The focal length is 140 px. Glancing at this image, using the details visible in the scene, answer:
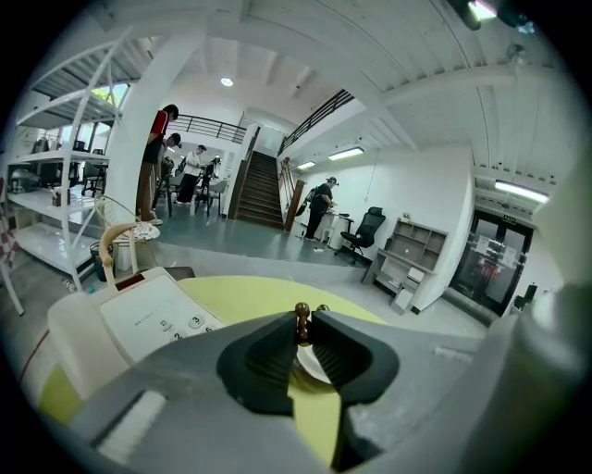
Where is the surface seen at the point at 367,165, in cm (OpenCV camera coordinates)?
(151.8, -164.5, 269.8)

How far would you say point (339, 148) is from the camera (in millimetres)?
3067

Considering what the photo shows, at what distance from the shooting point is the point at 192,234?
147.4 cm

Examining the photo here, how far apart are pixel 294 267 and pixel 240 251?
0.68 metres

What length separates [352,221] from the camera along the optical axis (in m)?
2.55

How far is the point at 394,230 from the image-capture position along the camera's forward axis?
203.0 cm

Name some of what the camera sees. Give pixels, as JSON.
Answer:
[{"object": "cup", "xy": [311, 363]}]

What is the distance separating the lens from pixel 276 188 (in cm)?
415.6

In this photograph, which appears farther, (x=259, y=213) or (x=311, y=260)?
(x=259, y=213)

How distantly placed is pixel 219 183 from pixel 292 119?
17.298ft

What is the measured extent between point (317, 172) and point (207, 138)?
4.53 meters

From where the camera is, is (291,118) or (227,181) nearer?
(227,181)

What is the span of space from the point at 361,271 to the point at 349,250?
2.154 ft

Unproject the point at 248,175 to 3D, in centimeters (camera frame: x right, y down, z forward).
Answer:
(-155.8, -197.3, 393.7)

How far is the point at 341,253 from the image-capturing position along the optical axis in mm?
2684

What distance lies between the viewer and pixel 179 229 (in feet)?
4.84

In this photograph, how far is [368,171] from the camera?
8.768 feet

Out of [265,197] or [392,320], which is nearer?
[392,320]
